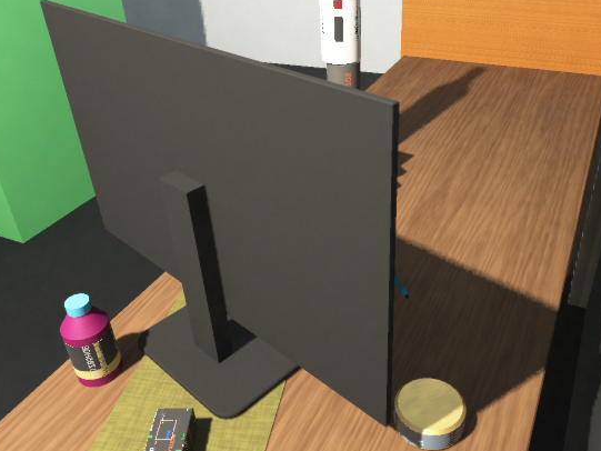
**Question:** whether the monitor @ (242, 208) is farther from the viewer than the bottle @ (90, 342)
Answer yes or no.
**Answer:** no

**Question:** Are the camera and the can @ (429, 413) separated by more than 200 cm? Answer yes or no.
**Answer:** no

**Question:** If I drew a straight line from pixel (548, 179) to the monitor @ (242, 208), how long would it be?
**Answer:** Close to 79.6 cm.

